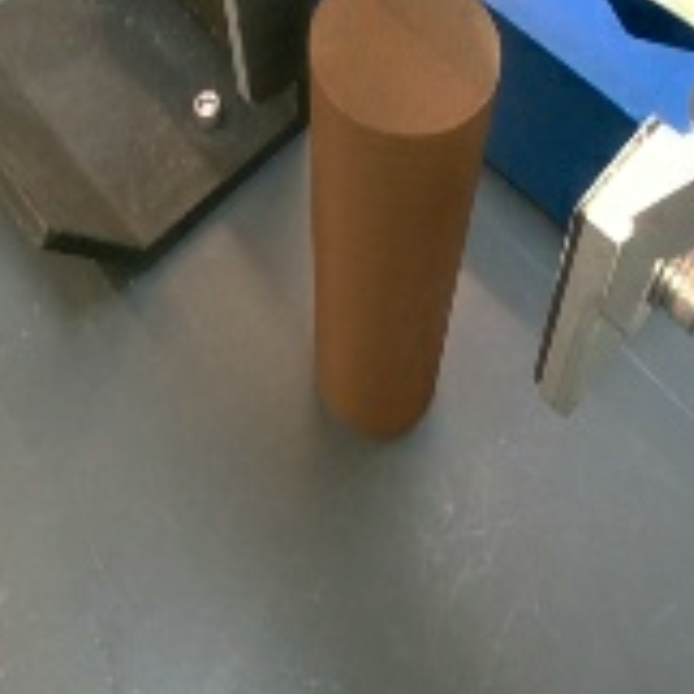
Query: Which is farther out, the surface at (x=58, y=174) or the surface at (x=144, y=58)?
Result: the surface at (x=144, y=58)
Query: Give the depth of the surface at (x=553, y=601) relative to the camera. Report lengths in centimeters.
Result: 19.3cm
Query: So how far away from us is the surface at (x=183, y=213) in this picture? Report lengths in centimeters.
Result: 23.7cm
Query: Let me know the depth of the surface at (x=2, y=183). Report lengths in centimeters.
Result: 20.3cm
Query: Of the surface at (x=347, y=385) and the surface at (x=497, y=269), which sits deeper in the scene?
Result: the surface at (x=497, y=269)
